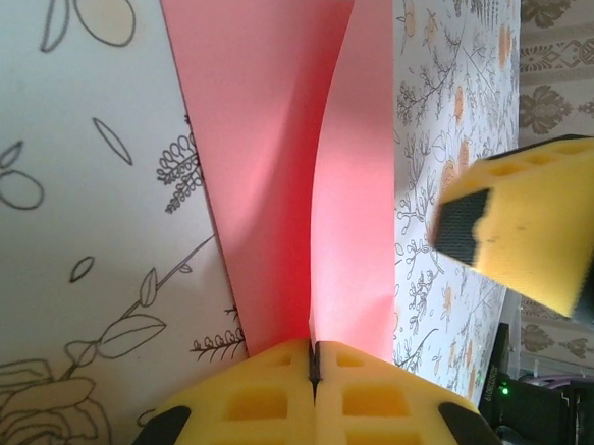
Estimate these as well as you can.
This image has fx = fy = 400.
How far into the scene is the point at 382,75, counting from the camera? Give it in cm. ~11.6 centimetres
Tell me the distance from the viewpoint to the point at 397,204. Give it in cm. ~16.2 centimetres
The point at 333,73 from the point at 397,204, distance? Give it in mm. ~74 millimetres
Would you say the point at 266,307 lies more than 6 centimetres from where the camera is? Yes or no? yes
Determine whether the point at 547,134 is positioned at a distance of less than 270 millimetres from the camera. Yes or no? no
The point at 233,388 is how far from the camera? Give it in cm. ~7.1 centimetres
